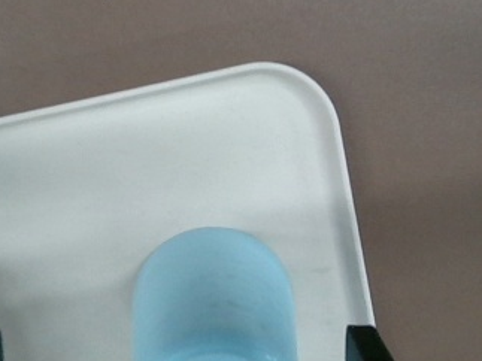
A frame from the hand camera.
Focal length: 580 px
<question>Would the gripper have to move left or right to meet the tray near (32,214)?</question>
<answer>left</answer>
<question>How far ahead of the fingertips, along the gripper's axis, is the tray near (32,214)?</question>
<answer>about 3.9 in</answer>
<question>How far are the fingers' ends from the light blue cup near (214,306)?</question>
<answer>about 1.4 in</answer>
